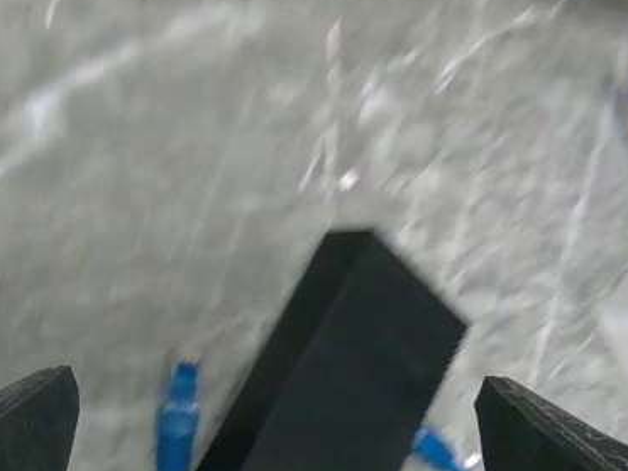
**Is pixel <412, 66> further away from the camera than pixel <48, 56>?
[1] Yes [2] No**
[1] Yes

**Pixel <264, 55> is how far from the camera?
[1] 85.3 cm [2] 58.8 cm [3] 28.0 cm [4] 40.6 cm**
[3] 28.0 cm

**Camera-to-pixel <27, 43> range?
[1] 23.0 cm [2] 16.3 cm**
[1] 23.0 cm

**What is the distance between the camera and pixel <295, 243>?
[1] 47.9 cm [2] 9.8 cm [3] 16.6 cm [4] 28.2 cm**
[4] 28.2 cm

